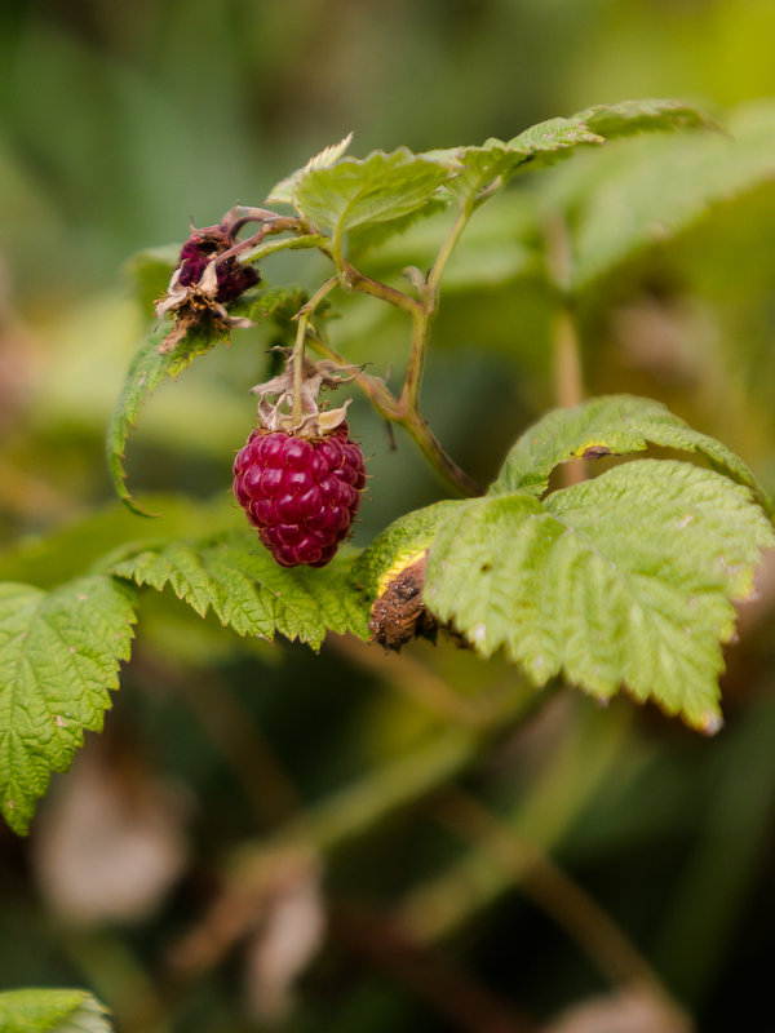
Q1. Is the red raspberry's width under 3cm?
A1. yes

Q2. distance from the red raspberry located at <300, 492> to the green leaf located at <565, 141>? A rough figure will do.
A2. approx. 6cm

